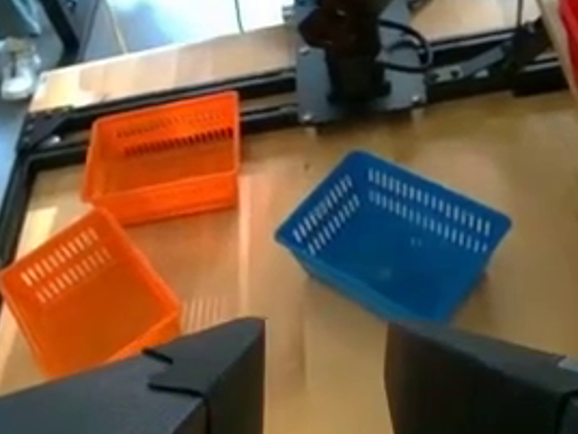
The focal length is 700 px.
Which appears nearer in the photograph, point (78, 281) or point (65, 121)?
point (78, 281)

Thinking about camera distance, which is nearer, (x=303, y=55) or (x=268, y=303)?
(x=268, y=303)

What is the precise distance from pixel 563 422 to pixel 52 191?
2.494 ft

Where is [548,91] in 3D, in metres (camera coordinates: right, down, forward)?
(0.261, -0.126, 0.716)

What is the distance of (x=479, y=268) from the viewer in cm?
56.1

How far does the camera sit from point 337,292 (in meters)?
0.60

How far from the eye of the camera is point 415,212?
614 mm

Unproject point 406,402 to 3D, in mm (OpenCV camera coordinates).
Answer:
(16, 25, 96)

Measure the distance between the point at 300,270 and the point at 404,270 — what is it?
0.305 feet

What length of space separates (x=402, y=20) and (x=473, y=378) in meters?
0.74

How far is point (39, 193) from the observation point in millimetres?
766

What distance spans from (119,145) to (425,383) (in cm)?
70.1

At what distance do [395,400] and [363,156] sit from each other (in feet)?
1.72

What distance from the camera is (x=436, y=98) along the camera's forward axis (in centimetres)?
72.7

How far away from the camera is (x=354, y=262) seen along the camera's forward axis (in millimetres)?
613

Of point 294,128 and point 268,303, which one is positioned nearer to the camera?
point 268,303

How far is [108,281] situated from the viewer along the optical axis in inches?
26.00

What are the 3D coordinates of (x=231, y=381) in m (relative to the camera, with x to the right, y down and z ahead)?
(-0.007, 0.018, 0.078)

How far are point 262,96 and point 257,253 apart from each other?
211mm

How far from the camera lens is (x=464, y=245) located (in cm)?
59.4

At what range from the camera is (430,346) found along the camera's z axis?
0.09m
